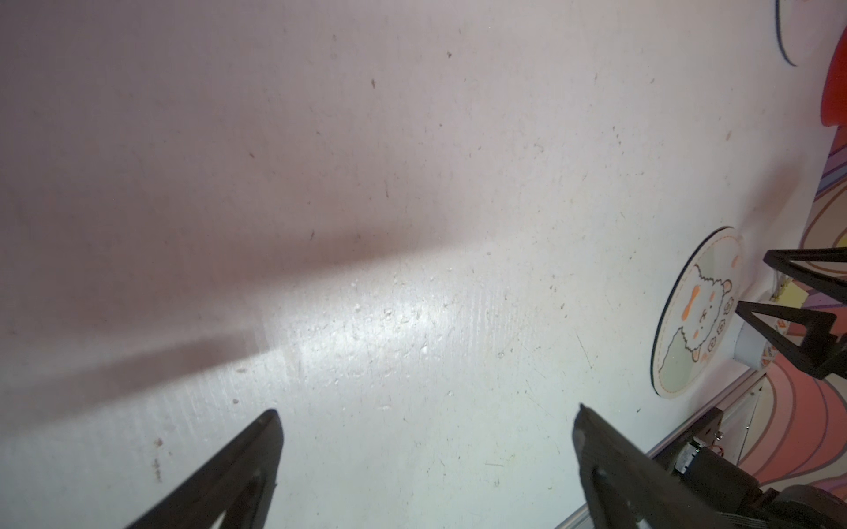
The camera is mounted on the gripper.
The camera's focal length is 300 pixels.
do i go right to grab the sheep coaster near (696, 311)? yes
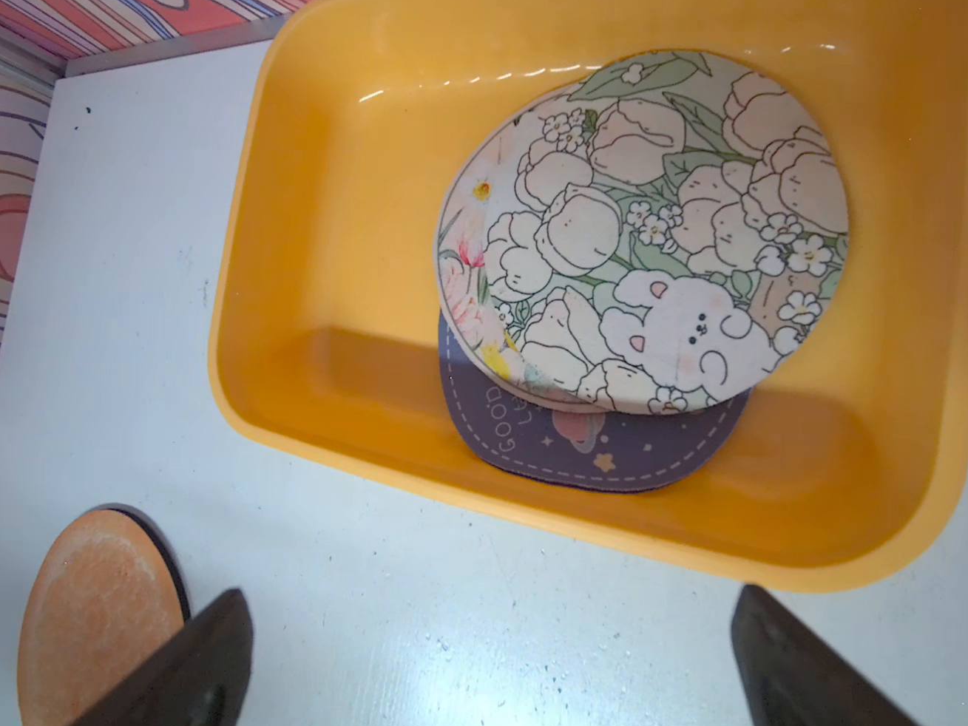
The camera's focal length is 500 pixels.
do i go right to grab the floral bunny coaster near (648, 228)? yes
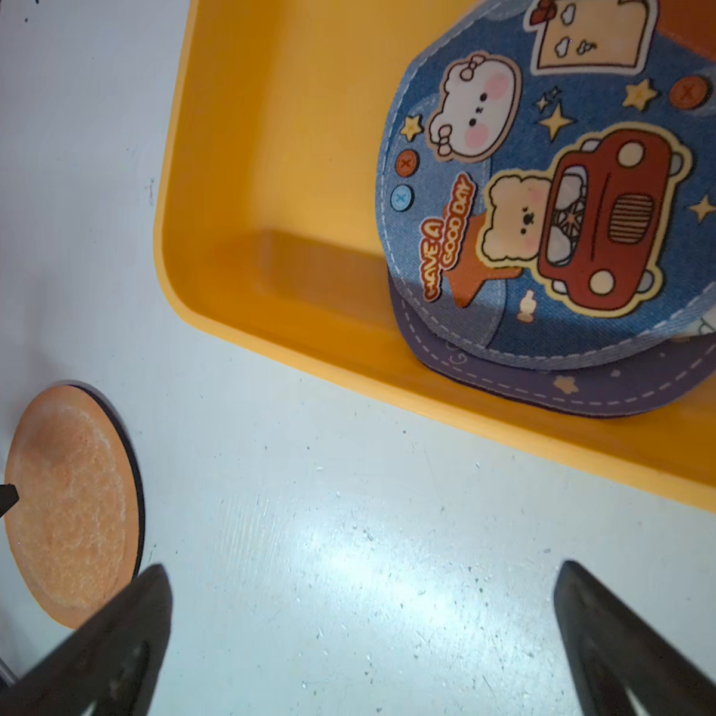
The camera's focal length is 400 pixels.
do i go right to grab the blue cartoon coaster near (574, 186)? yes
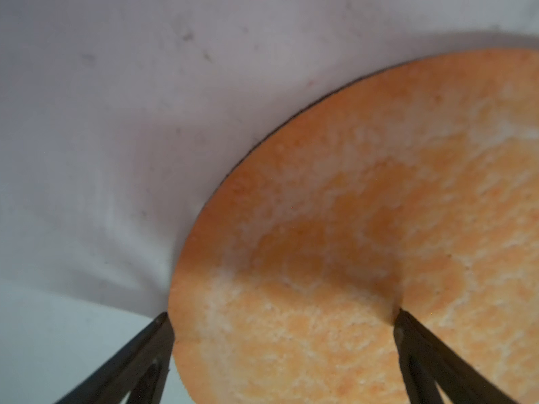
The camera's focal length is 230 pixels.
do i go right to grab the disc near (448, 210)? yes
